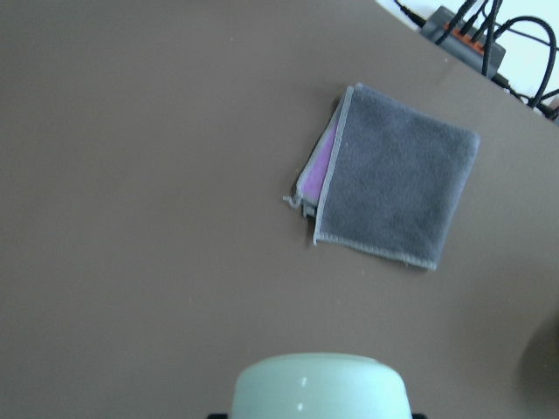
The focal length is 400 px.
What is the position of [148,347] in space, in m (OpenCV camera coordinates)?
(-0.107, 0.113, 0.328)

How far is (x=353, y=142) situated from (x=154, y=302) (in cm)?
21.3

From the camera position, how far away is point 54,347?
1.071 ft

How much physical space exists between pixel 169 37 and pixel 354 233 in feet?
0.785

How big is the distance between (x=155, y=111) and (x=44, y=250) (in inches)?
5.91

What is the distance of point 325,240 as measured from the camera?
0.338 meters

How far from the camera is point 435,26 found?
44.7cm

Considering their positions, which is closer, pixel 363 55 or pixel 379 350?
pixel 379 350

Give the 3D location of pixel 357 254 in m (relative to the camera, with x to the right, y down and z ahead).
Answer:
(0.065, 0.039, 0.340)

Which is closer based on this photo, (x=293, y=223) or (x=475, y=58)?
(x=293, y=223)

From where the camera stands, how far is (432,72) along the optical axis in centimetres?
36.1

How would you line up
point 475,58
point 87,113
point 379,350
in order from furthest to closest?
point 475,58 → point 87,113 → point 379,350

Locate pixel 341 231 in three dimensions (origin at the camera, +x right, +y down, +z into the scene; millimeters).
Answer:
(51, 20, 336)

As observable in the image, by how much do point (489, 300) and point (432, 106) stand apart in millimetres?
173

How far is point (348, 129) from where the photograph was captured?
0.346 meters

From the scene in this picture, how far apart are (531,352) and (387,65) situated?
272 mm

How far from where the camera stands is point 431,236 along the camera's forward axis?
0.333 m

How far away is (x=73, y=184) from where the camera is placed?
1.130 ft

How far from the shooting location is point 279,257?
0.339 metres

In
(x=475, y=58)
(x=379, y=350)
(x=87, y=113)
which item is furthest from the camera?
(x=475, y=58)

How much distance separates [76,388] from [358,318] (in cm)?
23.4

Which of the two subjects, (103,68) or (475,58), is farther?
(475,58)

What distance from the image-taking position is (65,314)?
330mm
